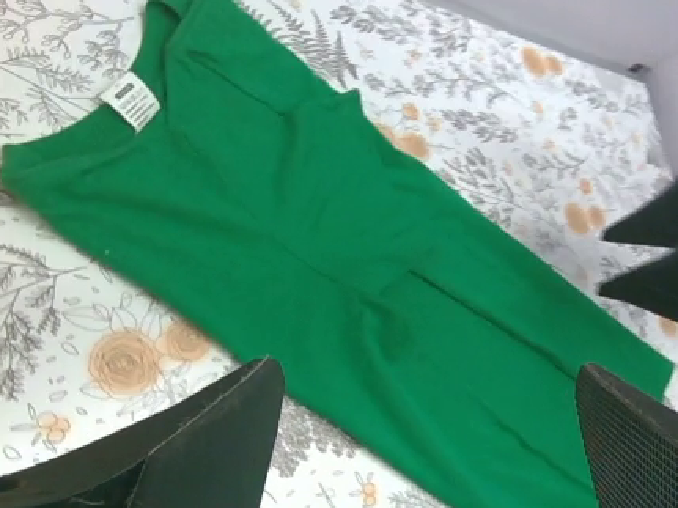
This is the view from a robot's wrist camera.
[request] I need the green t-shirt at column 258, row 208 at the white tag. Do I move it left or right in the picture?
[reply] left
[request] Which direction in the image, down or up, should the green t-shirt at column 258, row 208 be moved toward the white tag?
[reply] up
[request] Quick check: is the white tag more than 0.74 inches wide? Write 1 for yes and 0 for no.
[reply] 1
